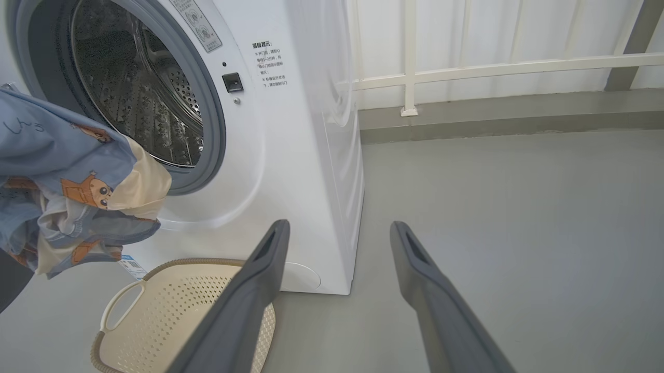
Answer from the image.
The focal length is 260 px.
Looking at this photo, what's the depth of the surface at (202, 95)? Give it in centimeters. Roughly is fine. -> Somewhere near 33 centimeters.
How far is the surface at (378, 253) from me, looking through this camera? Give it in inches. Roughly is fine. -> Maybe 25 inches.
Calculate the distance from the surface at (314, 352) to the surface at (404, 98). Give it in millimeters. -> The distance is about 953 millimeters.
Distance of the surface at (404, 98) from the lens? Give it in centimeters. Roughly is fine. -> Maybe 105 centimeters.
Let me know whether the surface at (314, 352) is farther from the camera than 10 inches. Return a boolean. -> true
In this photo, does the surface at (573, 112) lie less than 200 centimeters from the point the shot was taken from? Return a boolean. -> true
